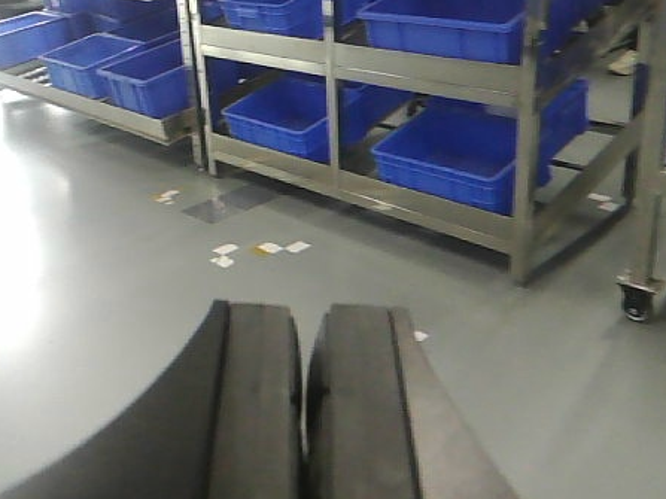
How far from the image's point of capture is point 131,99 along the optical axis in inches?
106.13

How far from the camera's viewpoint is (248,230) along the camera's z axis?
89.44 inches

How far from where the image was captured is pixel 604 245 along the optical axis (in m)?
2.127

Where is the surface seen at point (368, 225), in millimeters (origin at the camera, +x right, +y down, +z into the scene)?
(111, -74, 2282)

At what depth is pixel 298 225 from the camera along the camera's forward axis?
229.6cm

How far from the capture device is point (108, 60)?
2821mm

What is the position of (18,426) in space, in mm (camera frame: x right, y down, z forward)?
(-632, 356, 1480)

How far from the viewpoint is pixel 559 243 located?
2144mm

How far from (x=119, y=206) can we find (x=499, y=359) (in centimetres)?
141.5

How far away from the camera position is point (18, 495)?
0.237ft

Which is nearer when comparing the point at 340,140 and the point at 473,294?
the point at 473,294

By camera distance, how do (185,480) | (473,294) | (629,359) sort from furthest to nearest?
1. (473,294)
2. (629,359)
3. (185,480)

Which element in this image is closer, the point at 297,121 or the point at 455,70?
the point at 455,70

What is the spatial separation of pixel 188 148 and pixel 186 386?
9.775 feet

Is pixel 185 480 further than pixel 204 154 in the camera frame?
No

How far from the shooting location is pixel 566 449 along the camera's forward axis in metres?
1.401

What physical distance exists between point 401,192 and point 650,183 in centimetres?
65.6

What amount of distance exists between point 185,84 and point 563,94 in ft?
4.355

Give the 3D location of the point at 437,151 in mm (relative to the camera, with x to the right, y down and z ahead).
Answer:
(320, -303, 2268)

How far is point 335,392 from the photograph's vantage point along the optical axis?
91mm

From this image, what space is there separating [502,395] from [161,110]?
66.23 inches

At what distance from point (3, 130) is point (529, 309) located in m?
2.548

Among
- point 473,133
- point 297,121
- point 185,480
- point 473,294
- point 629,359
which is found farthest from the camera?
point 297,121
